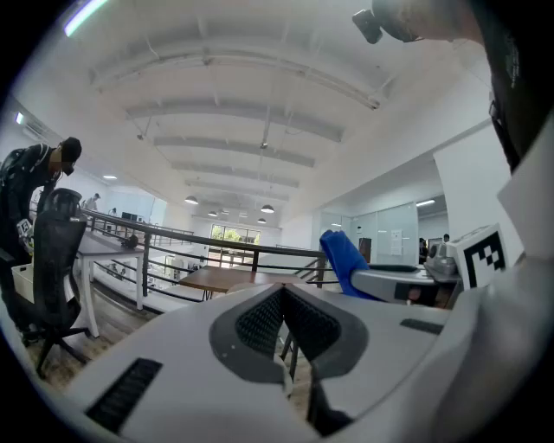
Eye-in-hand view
- Taking point [337, 152] as the reference, how far behind it is point [191, 170] in depth? A rough figure will do.
- 1.5 meters.
- Between point [357, 224] and point [338, 170], which is nearer the lens?
- Point [338, 170].
- Looking at this photo, would you say point [340, 172] is nearer to the camera than point [359, 281]? Reply YES or NO.
- NO.
- Camera-to-point [178, 125] range? A rough figure will do.
- 2.4 meters.
- Report the point-to-point distance between point [357, 224] and point [340, 172]. A rough figure will do.
- 2.5 meters.
- how far away is point [337, 152] from point [191, 170]
A rough figure will do.
- 4.9 meters.
